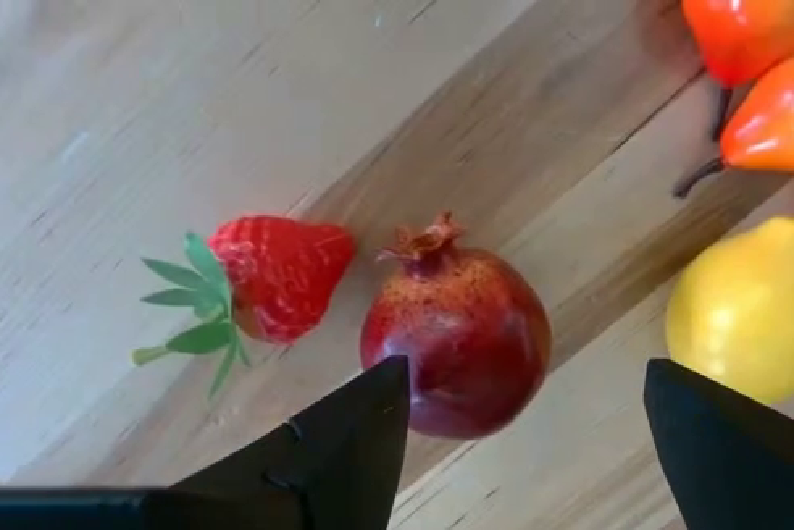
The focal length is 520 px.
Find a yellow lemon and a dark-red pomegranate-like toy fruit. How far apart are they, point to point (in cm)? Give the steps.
Yellow lemon: at (756, 304), depth ≈ 13.2 cm
Dark-red pomegranate-like toy fruit: at (459, 314), depth ≈ 11.5 cm
Difference across the image ≈ 7.5 cm
Depth difference = 13.2 - 11.5 = 1.7 cm
Distance = sqrt(difference across the image^2 + depth difference^2) = sqrt(7.5^2 + 1.7^2) = 7.7 cm
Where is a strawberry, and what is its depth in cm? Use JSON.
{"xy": [271, 260], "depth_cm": 11.8}
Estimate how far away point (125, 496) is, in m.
0.035
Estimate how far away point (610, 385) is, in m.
0.176
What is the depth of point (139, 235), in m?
0.132
